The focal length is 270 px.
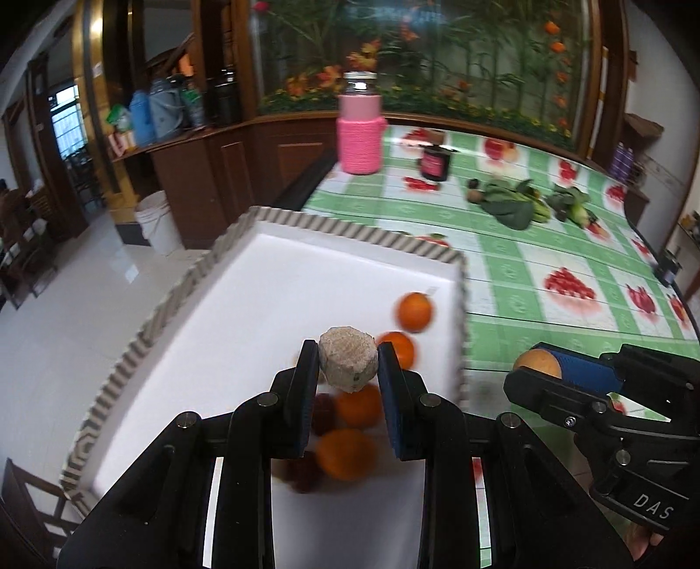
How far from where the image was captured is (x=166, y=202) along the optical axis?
4.552 ft

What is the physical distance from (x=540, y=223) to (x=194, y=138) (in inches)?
55.34

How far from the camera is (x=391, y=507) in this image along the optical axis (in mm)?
119

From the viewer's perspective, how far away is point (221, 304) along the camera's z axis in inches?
8.73

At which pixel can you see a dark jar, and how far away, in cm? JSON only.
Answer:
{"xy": [434, 163], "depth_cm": 42.1}

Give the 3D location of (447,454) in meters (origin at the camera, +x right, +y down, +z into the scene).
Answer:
(0.026, 0.043, 0.055)

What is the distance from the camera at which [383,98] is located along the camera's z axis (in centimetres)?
105.4

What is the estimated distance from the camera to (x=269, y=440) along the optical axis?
0.222 ft

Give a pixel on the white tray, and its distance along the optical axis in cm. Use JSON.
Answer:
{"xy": [306, 280], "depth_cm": 24.9}

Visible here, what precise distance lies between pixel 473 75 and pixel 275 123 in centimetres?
100.5

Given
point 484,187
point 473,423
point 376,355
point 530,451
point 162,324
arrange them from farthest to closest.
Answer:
1. point 484,187
2. point 162,324
3. point 376,355
4. point 473,423
5. point 530,451

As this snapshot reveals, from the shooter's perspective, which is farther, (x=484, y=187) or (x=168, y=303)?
(x=484, y=187)

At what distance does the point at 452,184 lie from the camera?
1.427 feet

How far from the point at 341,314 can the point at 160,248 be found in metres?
1.83

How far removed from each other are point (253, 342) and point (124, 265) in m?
2.05

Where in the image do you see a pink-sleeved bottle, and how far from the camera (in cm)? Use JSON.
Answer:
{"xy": [361, 131], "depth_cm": 39.2}

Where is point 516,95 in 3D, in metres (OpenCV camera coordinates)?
(0.866, -0.969, 0.906)

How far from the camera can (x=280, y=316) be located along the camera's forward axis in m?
0.22

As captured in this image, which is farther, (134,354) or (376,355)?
(134,354)

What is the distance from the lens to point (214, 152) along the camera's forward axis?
43.58 inches
